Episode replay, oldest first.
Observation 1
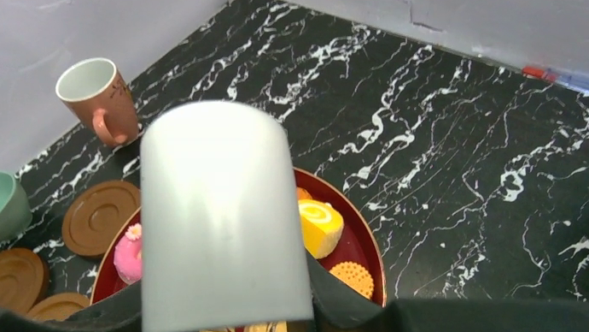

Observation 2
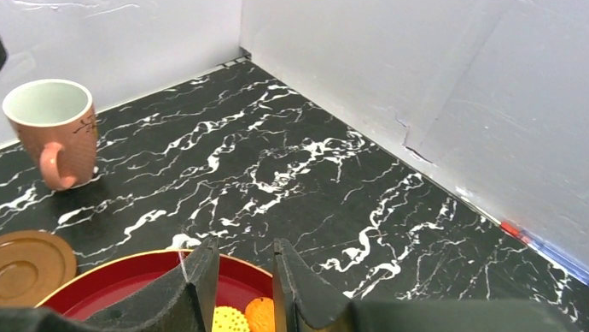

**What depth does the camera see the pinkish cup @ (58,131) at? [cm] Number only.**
36.2

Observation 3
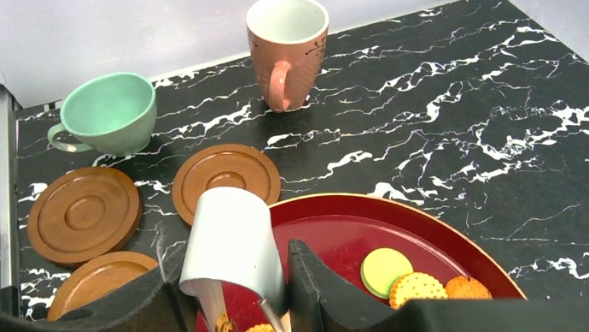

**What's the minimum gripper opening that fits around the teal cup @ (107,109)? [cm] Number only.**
9.5

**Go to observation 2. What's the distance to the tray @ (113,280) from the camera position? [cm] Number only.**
36.2

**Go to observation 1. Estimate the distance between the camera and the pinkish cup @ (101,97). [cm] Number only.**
45.5

